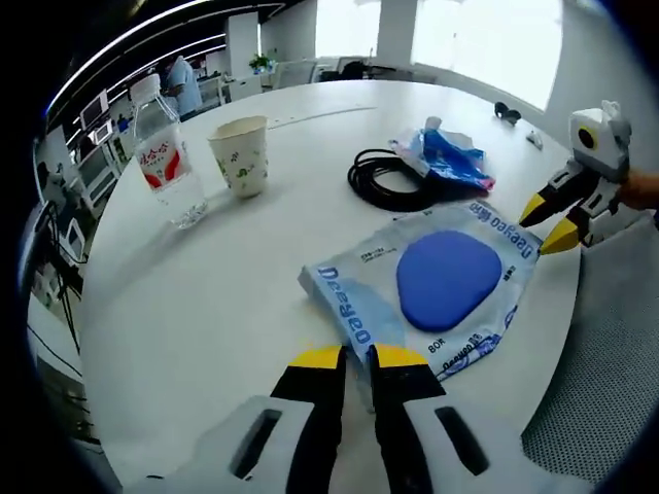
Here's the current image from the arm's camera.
distance from camera to the blue plastic bag at pixel (448, 165): 240 mm
distance from camera to the white round table at pixel (207, 298): 150 mm
distance from camera to the paper cup at pixel (241, 154): 180 mm
distance from camera to point (336, 178): 253 mm
distance from camera to point (164, 271): 162 mm
distance from camera to point (436, 251): 174 mm
distance from camera to point (269, 204): 221 mm
more remote of point (373, 247) and point (390, 75): Point (390, 75)
